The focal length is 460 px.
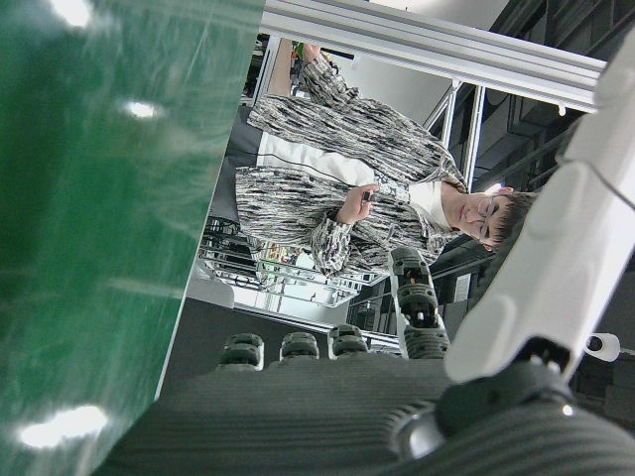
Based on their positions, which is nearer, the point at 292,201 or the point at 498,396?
the point at 498,396

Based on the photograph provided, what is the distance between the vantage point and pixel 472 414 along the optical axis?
0.240 ft

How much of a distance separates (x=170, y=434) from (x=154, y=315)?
14.1 cm

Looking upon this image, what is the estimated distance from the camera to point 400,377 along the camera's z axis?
0.307 feet

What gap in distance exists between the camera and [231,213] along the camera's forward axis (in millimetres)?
1250

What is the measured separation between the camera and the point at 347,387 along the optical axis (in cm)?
9.0

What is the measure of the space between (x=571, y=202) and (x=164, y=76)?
12.4 cm

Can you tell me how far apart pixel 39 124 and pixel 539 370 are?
97 mm

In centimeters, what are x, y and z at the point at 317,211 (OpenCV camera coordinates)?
(-0.5, -8.1, 125.9)

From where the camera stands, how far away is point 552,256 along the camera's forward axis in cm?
7.0

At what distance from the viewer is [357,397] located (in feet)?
0.284

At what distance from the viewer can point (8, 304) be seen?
93 millimetres

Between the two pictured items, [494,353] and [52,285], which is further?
[52,285]

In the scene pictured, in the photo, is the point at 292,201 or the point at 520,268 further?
the point at 292,201

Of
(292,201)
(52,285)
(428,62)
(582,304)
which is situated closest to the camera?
(582,304)

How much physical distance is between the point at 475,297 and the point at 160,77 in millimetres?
115

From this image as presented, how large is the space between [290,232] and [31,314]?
3.859ft

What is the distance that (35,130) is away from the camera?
0.086 metres

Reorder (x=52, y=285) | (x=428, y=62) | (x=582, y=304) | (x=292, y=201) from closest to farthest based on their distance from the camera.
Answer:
(x=582, y=304) < (x=52, y=285) < (x=428, y=62) < (x=292, y=201)

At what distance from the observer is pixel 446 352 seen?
81 millimetres

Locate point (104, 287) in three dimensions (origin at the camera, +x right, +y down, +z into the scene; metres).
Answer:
(-0.066, 0.014, 0.142)

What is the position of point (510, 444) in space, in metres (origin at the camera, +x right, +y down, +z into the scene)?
(0.026, 0.028, 0.063)

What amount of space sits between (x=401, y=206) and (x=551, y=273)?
1230 mm
